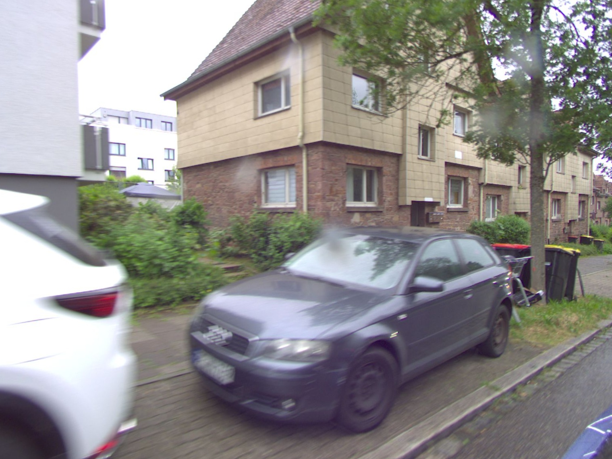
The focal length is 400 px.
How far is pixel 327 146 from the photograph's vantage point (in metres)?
10.7

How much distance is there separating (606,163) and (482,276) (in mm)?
19800

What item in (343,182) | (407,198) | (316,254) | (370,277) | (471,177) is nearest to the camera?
(316,254)

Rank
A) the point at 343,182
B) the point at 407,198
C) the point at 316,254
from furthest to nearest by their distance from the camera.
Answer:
the point at 407,198
the point at 343,182
the point at 316,254

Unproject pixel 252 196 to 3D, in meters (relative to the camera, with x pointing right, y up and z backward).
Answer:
(-1.75, 1.02, -12.89)

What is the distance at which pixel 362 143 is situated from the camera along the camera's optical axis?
11533 millimetres

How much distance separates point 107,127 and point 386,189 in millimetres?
8207

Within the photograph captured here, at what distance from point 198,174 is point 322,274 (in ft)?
38.2

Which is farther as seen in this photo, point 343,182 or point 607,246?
point 607,246

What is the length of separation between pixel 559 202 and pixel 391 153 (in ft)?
61.6

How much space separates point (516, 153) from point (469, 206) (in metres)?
9.15

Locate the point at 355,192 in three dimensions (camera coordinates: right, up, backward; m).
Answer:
(1.50, 1.11, -12.43)

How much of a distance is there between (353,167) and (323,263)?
8.33 m

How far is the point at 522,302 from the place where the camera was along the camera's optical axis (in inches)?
290

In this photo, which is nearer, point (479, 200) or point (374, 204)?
point (374, 204)

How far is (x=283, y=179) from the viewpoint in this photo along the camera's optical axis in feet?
40.2

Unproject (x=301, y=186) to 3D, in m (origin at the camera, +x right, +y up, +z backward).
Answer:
(-0.14, 1.16, -11.28)

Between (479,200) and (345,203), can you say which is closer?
(345,203)

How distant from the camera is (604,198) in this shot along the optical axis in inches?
2253

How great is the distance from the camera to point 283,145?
37.7ft

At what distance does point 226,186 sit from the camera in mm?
13965

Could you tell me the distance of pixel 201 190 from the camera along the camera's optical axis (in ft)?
49.8

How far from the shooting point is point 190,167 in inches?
619
